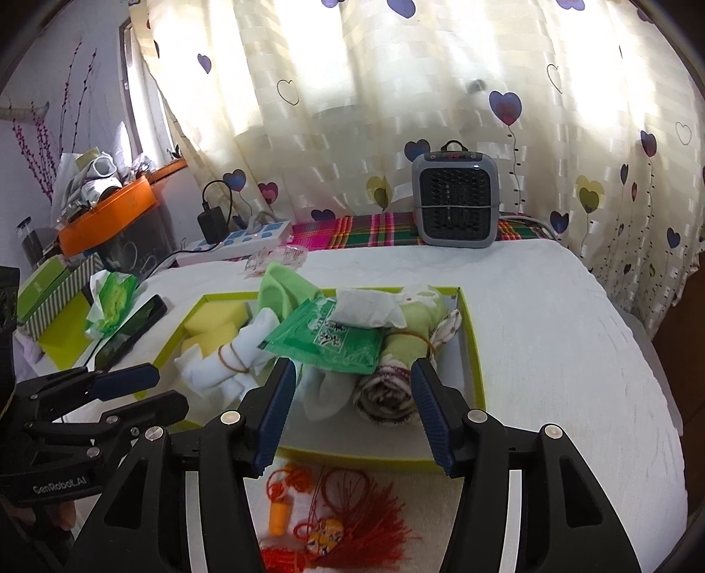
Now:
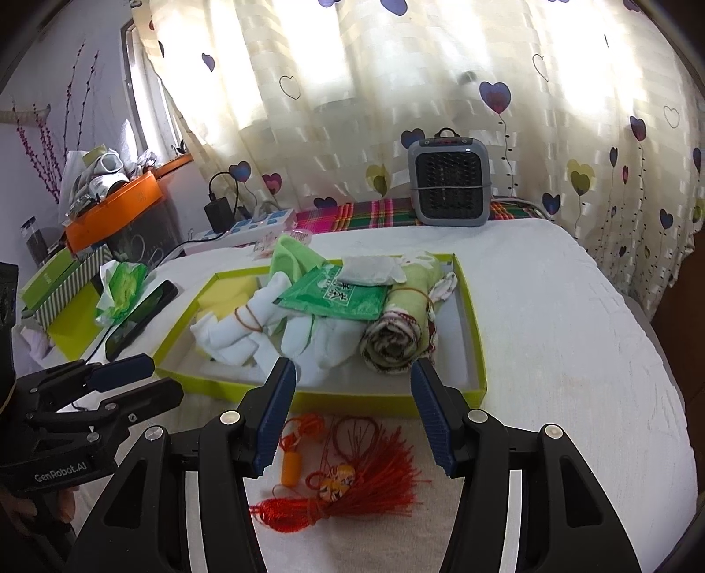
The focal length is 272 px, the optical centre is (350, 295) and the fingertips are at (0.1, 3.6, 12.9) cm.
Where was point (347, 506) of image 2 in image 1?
[334, 561]
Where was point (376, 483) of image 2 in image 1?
[364, 541]
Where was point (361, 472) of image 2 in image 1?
[350, 528]
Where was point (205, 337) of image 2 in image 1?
[188, 375]
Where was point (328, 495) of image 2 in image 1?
[316, 549]
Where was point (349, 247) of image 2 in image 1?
[346, 269]
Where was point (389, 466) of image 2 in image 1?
[379, 524]
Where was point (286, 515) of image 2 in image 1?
[273, 565]
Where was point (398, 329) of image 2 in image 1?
[394, 386]
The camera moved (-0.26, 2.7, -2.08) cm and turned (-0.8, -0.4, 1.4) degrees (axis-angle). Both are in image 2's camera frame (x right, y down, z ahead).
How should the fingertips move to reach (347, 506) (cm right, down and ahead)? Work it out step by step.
In image 1: (334, 561)
Lens distortion: too large to triangulate
Depth by eye ~ 11.5 cm
Right of the camera ~ -0.2 cm
Down from the camera ~ 11.5 cm
From the fingertips = (right, down, depth) - fingertips = (-0.2, 11.5, 11.5) - (0.1, 3.6, 12.9) = (-0.3, 7.9, -1.4) cm
If I closed now, would that point be between the fingertips? no
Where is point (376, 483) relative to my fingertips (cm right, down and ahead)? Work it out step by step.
In image 1: (364, 541)
Lens distortion: too large to triangulate
Depth by eye ~ 12.2 cm
Right of the camera ~ 1.4 cm
Down from the camera ~ 10.3 cm
From the fingertips = (right, down, depth) - fingertips = (1.4, 10.3, 12.2) - (0.1, 3.6, 12.9) = (1.3, 6.7, -0.7) cm
If I closed now, would that point be between the fingertips? no
